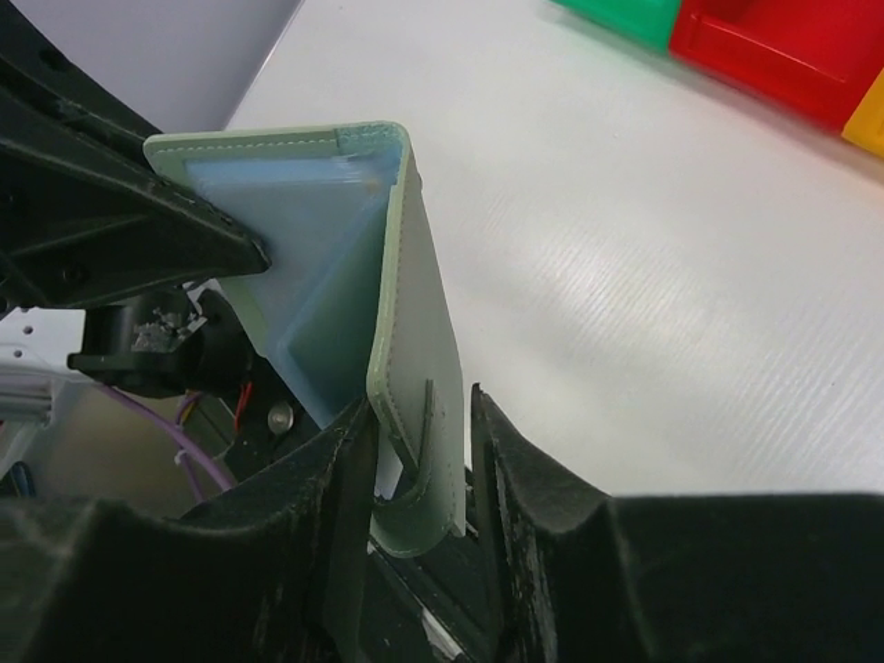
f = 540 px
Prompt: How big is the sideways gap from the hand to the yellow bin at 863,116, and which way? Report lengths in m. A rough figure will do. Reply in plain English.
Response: Around 0.23m to the right.

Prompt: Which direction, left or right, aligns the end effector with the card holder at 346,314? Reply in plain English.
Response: Left, as far as I can tell.

